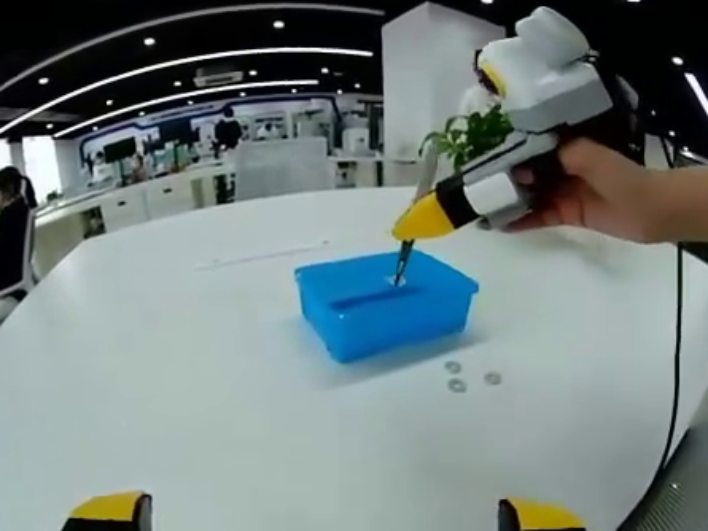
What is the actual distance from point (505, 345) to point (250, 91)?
5.407m

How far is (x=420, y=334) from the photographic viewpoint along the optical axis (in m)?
0.326

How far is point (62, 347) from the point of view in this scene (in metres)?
0.312

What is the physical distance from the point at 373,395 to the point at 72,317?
47.4 cm

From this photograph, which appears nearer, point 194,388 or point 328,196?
point 194,388

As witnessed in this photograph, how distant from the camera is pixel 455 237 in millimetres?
672

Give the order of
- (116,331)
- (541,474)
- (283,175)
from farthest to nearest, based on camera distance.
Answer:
(283,175) > (116,331) > (541,474)

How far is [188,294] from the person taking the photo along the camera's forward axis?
43.6 cm

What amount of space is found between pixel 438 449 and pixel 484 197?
0.173m

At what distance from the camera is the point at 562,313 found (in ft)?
1.300

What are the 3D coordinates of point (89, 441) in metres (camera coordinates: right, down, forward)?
(-0.224, 0.136, 0.189)

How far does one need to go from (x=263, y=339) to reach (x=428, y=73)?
303.7cm

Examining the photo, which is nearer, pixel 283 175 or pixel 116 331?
pixel 116 331

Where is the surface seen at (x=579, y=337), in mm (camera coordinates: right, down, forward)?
(284, 73, 344)

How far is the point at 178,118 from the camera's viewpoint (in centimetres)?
436.1

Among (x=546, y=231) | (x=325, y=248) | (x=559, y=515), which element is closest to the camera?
(x=559, y=515)

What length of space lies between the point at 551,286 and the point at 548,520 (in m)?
0.489

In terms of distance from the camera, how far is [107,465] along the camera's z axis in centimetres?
17.1

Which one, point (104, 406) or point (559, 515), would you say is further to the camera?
point (104, 406)

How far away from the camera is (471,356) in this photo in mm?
311

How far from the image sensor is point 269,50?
12.642 feet

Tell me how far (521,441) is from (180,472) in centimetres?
25.8

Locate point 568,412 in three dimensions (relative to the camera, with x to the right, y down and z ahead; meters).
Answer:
(0.196, 0.118, 0.234)
